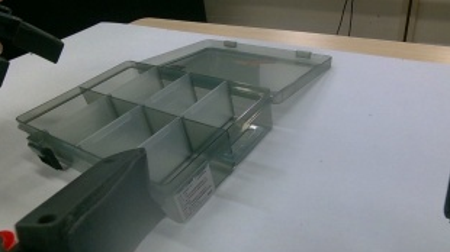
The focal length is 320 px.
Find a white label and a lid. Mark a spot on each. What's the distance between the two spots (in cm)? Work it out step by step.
White label: pixel (196, 193), depth ≈ 22.0 cm
Lid: pixel (277, 70), depth ≈ 38.1 cm
Difference across the image ≈ 13.5 cm
Depth difference = 38.1 − 22.0 = 16.1 cm
Total distance = √(difference across the image² + depth difference²) = √(13.5² + 16.1²) = 21.0 cm
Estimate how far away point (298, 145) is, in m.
0.275
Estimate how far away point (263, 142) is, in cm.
28.2
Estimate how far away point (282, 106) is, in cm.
32.6
